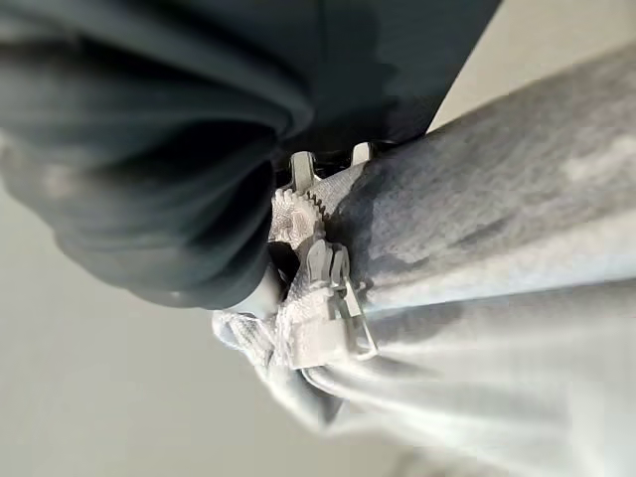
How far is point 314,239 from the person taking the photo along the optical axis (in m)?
0.09

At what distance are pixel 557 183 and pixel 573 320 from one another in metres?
0.03

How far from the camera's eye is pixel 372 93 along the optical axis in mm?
65

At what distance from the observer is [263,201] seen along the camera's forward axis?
0.07 meters

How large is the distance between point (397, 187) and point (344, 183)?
0.02 meters

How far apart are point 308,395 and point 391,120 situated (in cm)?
8.8

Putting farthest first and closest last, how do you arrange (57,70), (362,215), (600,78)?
(362,215)
(600,78)
(57,70)

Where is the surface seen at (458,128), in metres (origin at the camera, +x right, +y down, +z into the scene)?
(0.040, -0.032, 0.082)

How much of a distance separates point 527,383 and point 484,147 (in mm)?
61

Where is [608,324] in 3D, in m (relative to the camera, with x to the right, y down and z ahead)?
(0.063, 0.015, 0.065)

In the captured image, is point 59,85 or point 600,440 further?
point 600,440

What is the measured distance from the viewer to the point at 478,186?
0.07 metres

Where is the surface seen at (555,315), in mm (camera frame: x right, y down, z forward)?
(58, 14, 73)

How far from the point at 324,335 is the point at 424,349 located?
29 mm

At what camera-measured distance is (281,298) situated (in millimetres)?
96

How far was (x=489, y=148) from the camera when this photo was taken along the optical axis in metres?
0.07

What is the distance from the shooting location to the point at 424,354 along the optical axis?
0.09 meters

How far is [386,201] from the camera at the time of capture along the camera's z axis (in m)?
0.09

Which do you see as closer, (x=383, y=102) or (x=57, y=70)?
(x=57, y=70)

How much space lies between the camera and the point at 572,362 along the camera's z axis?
2.82 inches

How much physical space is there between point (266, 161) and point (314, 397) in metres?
0.08

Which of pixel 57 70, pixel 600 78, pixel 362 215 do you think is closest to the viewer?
pixel 57 70
